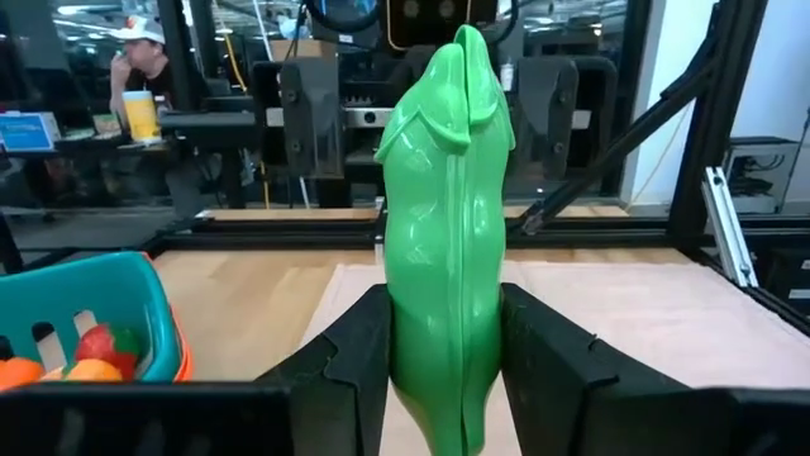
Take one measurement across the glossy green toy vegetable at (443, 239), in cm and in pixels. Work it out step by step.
Physical size ≈ 2.8 cm
Edges: (384, 236), (504, 244)
Apparent size = √((504 - 384)² + (244 - 236)²) = 120 px
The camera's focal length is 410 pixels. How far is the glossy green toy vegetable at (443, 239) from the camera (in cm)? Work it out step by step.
Distance = focal length · physical size / apparent size = 410 · 2.8 / 120 = 9.6 cm
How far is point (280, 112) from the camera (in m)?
0.215
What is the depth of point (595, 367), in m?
0.063
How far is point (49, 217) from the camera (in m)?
3.038
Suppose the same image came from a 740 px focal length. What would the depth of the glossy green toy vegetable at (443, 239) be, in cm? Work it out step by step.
Distance = focal length · physical size / apparent size = 740 · 2.8 / 120 = 17.3 cm
